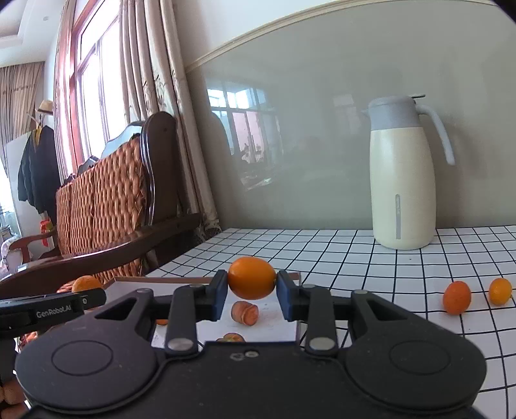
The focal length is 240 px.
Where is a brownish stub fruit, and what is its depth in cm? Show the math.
Position in the image: (244, 313)
Endpoints: (231, 308), (258, 317)
Span in pixels = sqrt((258 - 231)**2 + (317 - 308)**2) = 28 px
True span ~ 3.5 cm
Depth = focal length * true span / span in pixels = 240 * 3.5 / 28 = 30.0 cm
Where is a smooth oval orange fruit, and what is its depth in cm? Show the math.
Position in the image: (251, 278)
Endpoints: (251, 256), (251, 299)
Span in pixels = 299 - 256 = 43 px
True span ~ 2.6 cm
Depth = focal length * true span / span in pixels = 240 * 2.6 / 43 = 14.5 cm
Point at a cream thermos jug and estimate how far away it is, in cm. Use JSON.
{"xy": [400, 157], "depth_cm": 34.0}
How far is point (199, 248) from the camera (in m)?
0.603
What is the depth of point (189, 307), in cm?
7.7
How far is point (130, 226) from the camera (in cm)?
67.7
